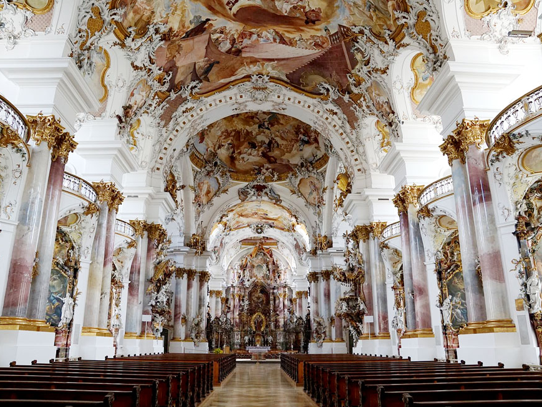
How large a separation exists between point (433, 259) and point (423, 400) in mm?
10089

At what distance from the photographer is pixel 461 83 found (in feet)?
34.2

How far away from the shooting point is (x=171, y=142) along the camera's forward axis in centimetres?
1924

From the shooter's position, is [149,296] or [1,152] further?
[149,296]

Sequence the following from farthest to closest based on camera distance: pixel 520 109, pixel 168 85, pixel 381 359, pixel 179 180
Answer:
pixel 179 180, pixel 168 85, pixel 381 359, pixel 520 109

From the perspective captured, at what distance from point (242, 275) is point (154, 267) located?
31238 mm

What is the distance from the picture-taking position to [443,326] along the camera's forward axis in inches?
501

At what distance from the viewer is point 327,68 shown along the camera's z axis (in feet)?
56.5

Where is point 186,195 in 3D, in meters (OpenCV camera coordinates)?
(-5.12, -0.51, 27.06)

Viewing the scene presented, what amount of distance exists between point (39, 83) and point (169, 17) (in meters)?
5.46

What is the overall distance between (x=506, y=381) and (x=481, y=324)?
5208 millimetres

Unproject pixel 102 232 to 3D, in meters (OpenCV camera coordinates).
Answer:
(-5.05, 0.87, 13.44)

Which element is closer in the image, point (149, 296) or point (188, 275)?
point (149, 296)

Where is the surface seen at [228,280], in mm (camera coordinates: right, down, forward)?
(-4516, 8201, 47727)

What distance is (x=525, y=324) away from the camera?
869 centimetres

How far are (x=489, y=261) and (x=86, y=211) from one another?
10.5 m

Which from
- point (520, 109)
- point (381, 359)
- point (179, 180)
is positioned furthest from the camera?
point (179, 180)

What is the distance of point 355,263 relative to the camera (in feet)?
58.9

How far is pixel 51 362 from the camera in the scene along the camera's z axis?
853cm

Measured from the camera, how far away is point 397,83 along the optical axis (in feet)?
47.6

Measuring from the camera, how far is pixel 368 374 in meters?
6.13

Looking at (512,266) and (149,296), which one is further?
(149,296)

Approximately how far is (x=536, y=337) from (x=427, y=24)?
768cm
